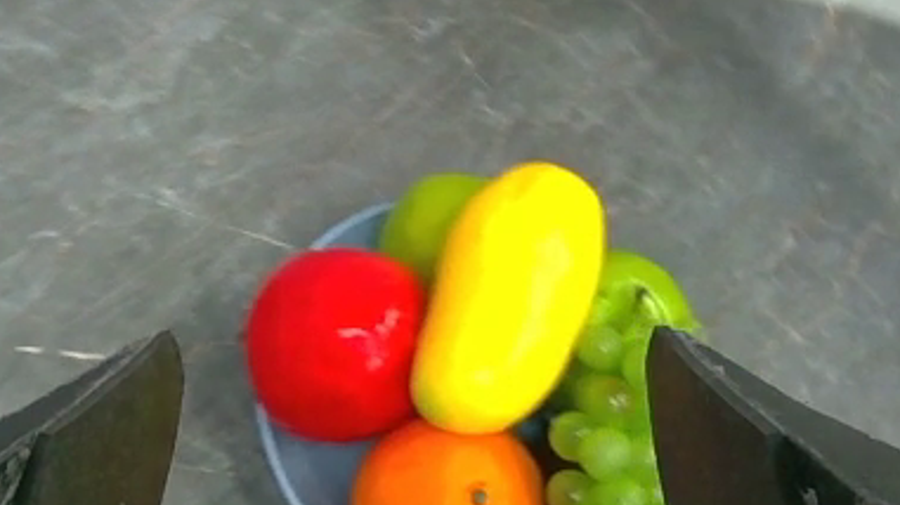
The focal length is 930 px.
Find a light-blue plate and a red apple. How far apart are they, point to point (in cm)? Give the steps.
Light-blue plate: at (284, 466), depth ≈ 38.2 cm
Red apple: at (334, 345), depth ≈ 35.1 cm
Difference across the image ≈ 5.8 cm
Depth difference = 38.2 − 35.1 = 3.1 cm
Distance = √(difference across the image² + depth difference²) = √(5.8² + 3.1²) = 6.6 cm
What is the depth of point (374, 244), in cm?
44.3
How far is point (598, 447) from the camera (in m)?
0.327
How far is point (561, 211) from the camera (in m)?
0.360
